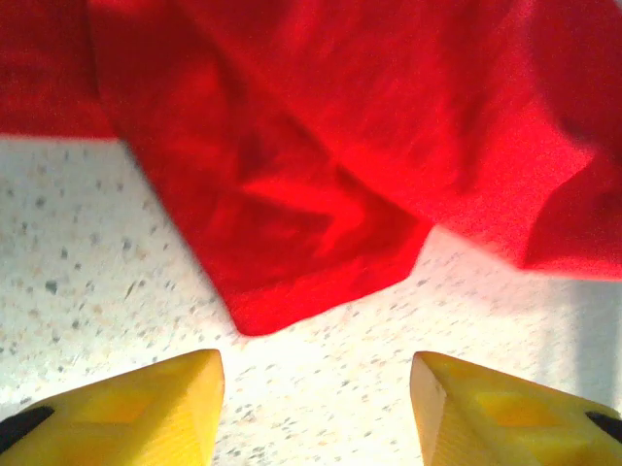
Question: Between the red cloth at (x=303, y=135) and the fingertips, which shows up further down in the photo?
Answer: The fingertips.

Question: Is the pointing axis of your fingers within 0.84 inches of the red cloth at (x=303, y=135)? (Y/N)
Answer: N.

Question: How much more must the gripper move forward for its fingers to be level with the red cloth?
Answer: 3.7 inches.

